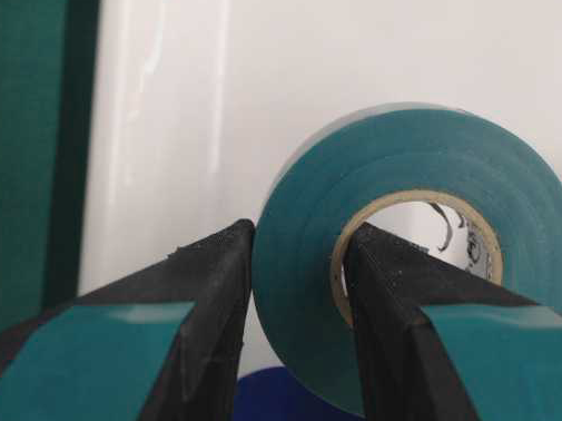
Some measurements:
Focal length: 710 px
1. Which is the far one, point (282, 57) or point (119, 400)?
Looks like point (282, 57).
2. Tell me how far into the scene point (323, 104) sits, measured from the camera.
22.8 cm from the camera.
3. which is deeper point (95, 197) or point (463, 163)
That would be point (95, 197).
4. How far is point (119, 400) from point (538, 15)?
Around 18.9 cm, point to point.
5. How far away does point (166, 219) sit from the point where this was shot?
Looks like 22.7 cm.
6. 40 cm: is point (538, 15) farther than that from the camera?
No.
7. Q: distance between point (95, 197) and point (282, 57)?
Close to 7.5 cm.
